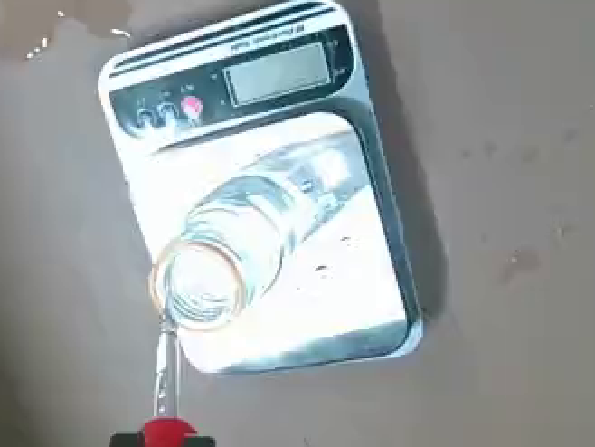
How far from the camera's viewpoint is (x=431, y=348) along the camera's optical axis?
0.425 meters

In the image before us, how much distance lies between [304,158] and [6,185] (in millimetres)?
212

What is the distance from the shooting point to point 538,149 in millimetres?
377

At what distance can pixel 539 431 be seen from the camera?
1.408 feet

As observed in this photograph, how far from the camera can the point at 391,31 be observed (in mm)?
371

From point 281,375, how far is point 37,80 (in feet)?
0.793

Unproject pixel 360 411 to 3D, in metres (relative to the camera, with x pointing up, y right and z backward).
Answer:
(-0.118, 0.038, -0.449)

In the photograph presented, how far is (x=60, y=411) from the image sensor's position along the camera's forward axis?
19.66 inches

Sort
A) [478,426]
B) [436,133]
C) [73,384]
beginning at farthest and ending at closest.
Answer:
1. [73,384]
2. [478,426]
3. [436,133]

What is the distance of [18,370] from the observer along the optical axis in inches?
19.48

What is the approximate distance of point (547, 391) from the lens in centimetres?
42.0

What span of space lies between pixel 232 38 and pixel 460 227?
0.161m

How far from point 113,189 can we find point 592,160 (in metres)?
0.270

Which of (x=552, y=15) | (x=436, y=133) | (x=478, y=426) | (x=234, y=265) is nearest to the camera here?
(x=234, y=265)

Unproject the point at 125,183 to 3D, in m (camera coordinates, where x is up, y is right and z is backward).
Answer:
(0.025, -0.108, -0.428)

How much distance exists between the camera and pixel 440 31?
14.44 inches

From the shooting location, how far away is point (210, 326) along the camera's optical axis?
0.964 feet

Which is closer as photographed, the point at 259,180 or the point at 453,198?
the point at 259,180

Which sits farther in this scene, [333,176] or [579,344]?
[579,344]

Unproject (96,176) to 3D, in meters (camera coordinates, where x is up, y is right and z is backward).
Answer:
(0.030, -0.127, -0.431)

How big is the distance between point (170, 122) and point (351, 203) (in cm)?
11.0

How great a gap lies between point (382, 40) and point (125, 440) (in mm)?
283

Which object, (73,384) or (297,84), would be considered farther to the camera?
(73,384)
